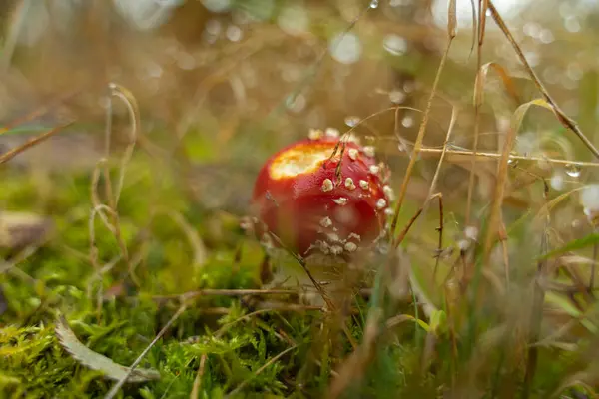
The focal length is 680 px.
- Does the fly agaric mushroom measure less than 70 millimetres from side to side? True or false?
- True
